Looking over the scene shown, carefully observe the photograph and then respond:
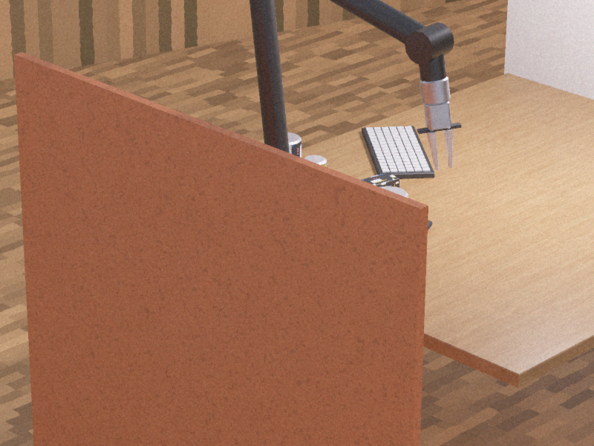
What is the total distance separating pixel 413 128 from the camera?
502.8 cm

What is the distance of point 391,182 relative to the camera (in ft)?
15.311

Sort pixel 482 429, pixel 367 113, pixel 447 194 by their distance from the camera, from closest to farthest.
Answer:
1. pixel 447 194
2. pixel 482 429
3. pixel 367 113

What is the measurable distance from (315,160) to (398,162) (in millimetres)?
360

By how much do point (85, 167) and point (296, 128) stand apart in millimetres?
2740

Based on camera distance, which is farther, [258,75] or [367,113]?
[367,113]

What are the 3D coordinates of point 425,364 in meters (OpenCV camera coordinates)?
(0.333, 0.366, 5.326)

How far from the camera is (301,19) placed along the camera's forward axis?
7804 mm

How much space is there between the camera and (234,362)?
13.093 ft

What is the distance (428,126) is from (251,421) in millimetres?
673

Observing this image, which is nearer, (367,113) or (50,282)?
(50,282)

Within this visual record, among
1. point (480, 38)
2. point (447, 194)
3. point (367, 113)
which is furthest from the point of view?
point (480, 38)

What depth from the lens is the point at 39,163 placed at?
13.986ft

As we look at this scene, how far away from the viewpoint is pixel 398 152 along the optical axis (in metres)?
4.875

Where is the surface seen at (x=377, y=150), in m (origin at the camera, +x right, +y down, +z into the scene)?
(0.191, -0.172, 4.887)

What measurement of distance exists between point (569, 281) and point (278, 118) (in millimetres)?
694

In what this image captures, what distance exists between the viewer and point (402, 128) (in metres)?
5.016

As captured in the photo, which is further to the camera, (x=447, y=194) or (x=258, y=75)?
(x=447, y=194)

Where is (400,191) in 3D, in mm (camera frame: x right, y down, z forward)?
(232, -71, 4613)

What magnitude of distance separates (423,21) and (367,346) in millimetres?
4334

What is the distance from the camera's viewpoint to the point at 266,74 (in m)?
4.270

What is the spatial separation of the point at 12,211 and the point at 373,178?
72.74 inches

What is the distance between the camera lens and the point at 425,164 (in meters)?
4.806
